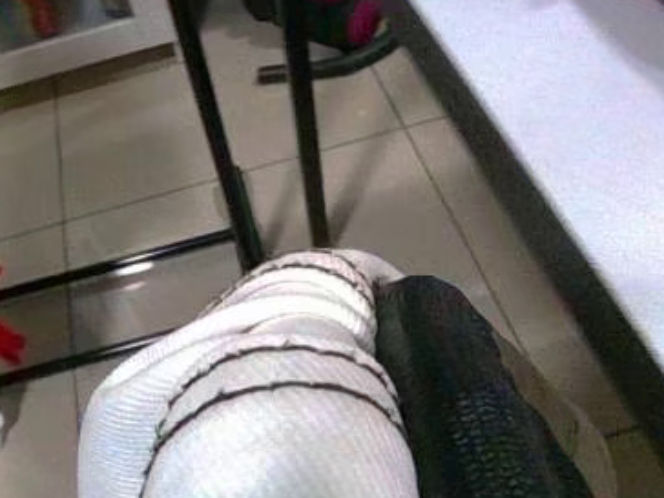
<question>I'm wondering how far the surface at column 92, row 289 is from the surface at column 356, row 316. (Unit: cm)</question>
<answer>93.5 centimeters</answer>
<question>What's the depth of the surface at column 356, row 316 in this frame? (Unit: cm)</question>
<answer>8.0 centimeters</answer>
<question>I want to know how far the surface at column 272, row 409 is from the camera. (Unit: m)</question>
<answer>0.060 meters</answer>
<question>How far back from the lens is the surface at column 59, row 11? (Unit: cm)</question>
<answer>113.9 centimeters</answer>
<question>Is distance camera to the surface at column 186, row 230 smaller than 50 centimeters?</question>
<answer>No</answer>
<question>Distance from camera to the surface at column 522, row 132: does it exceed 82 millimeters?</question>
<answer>Yes</answer>
